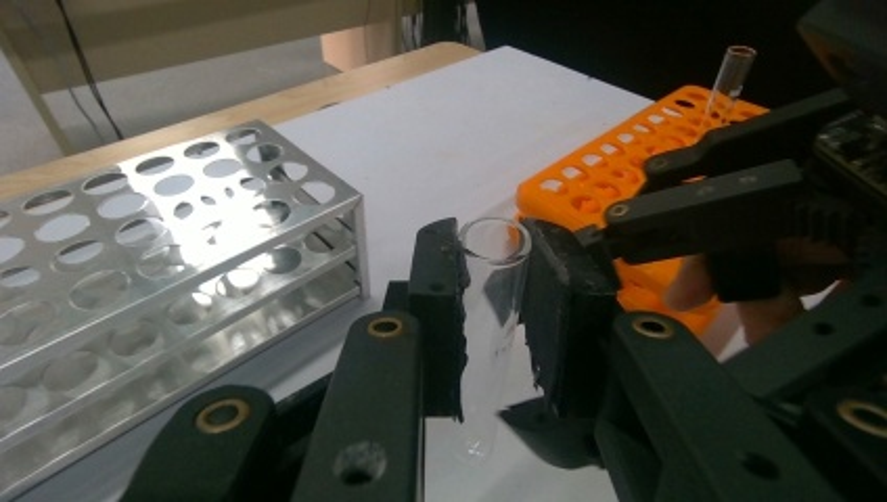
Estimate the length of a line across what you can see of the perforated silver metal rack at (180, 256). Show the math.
Actual size ≈ 11.2 cm
Edges: (84, 177), (201, 381)
Size in pixels = √((201 − 84)² + (381 − 177)²) = 235 px
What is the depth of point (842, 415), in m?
0.057
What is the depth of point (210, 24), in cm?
131.7
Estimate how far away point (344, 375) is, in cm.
6.1
